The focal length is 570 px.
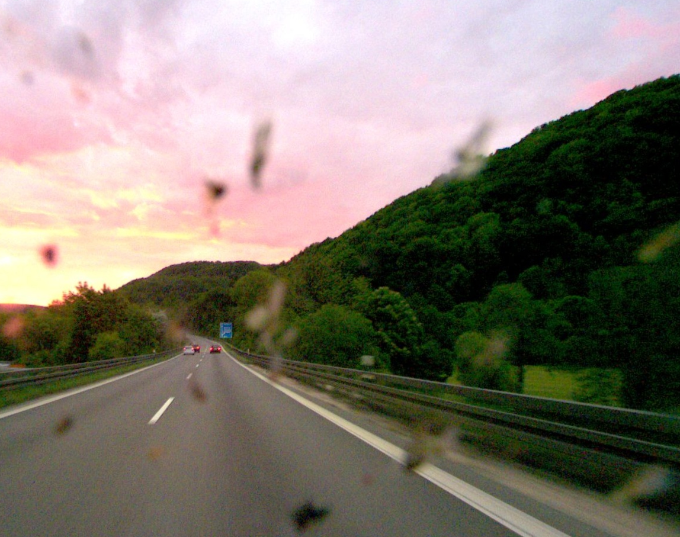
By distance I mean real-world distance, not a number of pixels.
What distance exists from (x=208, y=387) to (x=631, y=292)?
137 ft

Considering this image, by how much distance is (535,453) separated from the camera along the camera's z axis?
8271 mm

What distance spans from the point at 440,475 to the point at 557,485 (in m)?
1.23

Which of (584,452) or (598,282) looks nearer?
(584,452)

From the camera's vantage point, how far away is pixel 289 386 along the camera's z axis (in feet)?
72.7

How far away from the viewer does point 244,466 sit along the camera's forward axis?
7.11 meters

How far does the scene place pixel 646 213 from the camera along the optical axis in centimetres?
5364

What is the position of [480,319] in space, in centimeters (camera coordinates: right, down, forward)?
(1554, 625, 7331)

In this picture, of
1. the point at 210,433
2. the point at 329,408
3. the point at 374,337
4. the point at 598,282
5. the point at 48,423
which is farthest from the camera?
the point at 374,337

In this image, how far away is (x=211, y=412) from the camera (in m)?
13.3

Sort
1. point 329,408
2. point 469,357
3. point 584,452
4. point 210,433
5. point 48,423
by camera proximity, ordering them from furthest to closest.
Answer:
point 469,357 > point 329,408 > point 48,423 > point 210,433 > point 584,452

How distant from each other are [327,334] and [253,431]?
51495 mm

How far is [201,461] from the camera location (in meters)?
7.39

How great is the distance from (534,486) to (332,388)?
13.9m

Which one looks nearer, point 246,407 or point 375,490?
point 375,490

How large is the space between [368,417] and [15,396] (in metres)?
10.4

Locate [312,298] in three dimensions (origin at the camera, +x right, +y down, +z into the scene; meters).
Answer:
(-4.10, 3.99, 77.54)

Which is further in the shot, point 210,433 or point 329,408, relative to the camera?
point 329,408

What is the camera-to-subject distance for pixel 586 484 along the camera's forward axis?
22.9 feet

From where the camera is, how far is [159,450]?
8147mm

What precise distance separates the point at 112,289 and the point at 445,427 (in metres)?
65.5

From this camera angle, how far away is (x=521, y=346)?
230ft

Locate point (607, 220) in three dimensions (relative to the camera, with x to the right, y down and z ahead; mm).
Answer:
(21254, -3480, 55626)
